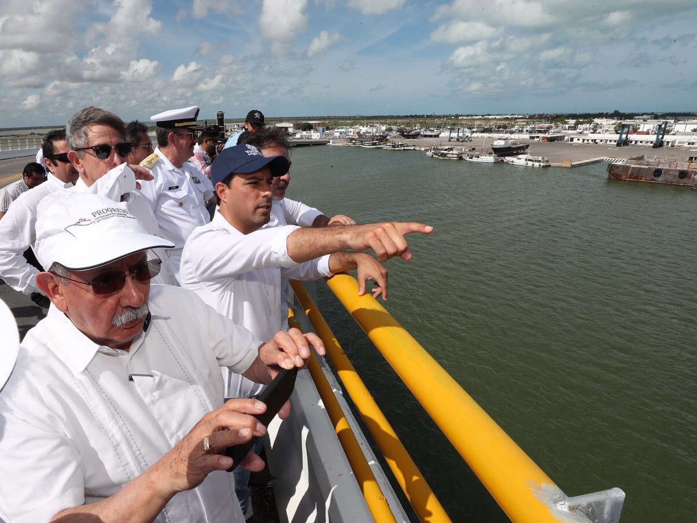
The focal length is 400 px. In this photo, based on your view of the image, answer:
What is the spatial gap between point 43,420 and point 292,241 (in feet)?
3.25

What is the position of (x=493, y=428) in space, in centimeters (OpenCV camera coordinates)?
(37, 42, 102)

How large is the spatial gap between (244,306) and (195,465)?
3.70ft

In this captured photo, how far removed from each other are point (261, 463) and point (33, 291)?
11.5ft

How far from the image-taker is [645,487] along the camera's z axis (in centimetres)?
831

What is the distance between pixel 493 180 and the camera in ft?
139

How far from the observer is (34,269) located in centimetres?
344

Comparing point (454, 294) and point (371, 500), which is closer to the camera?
point (371, 500)

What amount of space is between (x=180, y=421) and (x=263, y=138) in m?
2.02

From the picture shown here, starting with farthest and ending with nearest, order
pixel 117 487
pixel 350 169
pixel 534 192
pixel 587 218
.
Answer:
pixel 350 169, pixel 534 192, pixel 587 218, pixel 117 487

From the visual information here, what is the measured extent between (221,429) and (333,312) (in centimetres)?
1223

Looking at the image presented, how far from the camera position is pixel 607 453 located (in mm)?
9043

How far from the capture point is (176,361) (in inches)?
56.7

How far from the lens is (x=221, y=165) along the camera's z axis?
212 centimetres

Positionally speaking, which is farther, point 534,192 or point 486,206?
point 534,192

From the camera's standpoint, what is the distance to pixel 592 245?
848 inches

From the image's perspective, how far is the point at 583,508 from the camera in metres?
0.86

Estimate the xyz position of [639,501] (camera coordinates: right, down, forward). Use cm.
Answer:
(570, 471, 797)

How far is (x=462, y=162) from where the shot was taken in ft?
189

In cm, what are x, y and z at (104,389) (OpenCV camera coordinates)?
(-77, 40, 126)

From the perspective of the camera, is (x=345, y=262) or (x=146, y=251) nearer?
(x=146, y=251)

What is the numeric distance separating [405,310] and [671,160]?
150ft

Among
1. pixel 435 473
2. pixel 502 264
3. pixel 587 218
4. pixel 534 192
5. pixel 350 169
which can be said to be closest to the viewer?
pixel 435 473
